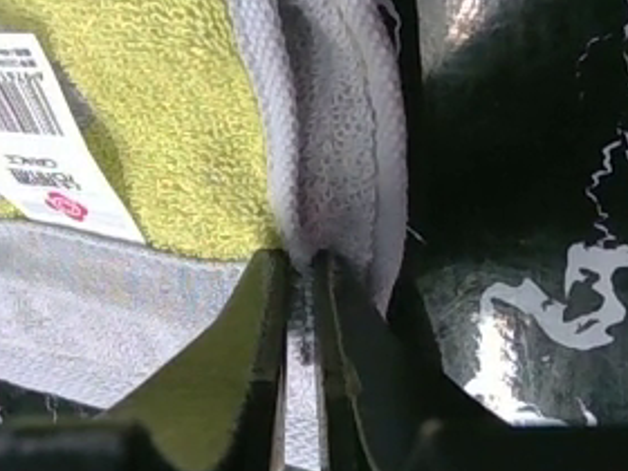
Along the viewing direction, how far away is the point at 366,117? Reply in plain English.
Somewhere near 12.7 cm.
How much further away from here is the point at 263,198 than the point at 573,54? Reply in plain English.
The gap is 3.5 cm.
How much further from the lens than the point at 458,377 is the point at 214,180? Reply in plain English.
Estimated 5.5 cm.
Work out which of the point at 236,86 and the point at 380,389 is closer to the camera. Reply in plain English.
The point at 380,389, it seems.
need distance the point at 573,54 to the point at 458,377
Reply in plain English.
Somewhere around 4.5 cm.
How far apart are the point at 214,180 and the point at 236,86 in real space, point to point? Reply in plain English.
Estimated: 2.1 cm.
